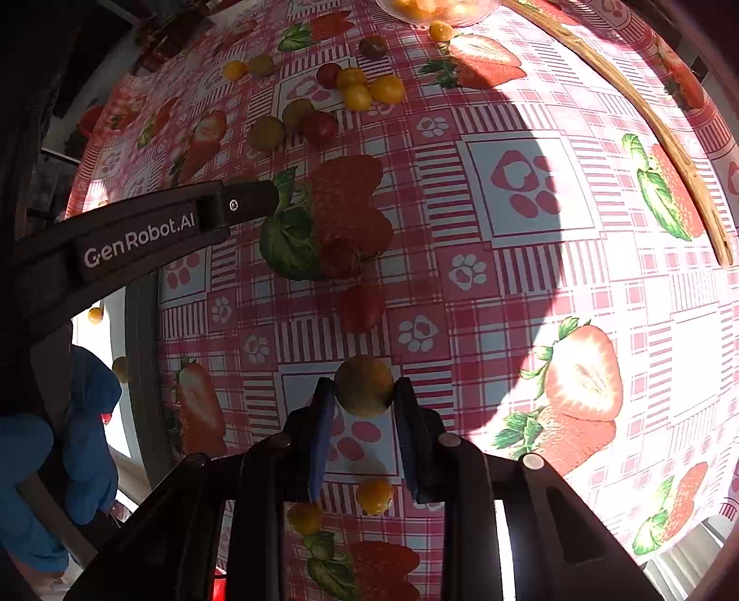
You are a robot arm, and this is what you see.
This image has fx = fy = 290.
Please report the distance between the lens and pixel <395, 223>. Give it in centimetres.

I'd say 14.5 cm.

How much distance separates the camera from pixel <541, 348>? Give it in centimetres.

Its depth is about 12.0 cm.

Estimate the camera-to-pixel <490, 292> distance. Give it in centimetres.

The camera is 13.0 cm from pixel <490, 292>.

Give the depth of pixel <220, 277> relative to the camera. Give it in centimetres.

Approximately 17.8 cm.

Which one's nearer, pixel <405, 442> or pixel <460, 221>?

Looks like pixel <405, 442>.

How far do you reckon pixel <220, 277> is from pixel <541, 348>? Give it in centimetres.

About 20.0 cm.

